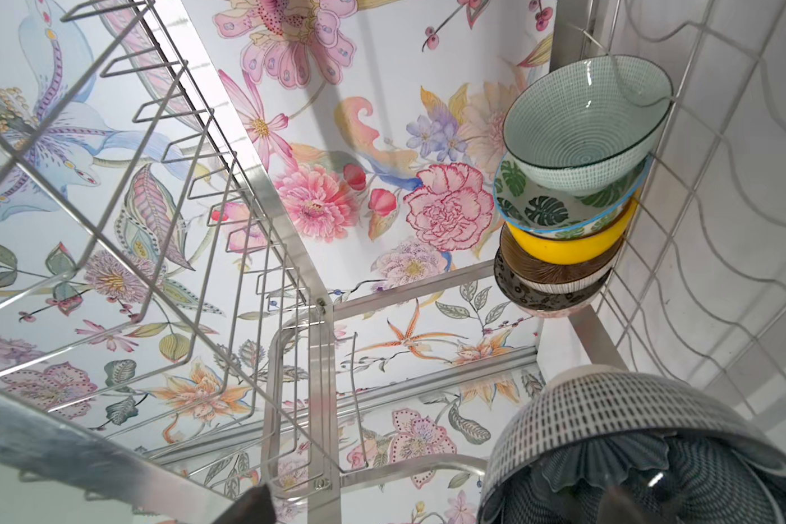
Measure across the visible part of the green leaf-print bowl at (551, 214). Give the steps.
Actual span ≈ 10.4 cm
Edges: (495, 195), (629, 198)
Span in pixels = √((629 − 495)² + (198 − 195)²) = 134 px
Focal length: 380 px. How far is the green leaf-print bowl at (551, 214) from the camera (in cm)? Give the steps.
Distance from the camera = focal length × actual span / span in pixels = 380 × 10.4 / 134 = 29.5 cm
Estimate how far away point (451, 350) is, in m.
0.824
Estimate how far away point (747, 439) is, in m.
0.115
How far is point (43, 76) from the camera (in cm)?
33.4
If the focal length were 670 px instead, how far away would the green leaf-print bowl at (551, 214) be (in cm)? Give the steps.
Distance from the camera = focal length × actual span / span in pixels = 670 × 10.4 / 134 = 52.0 cm
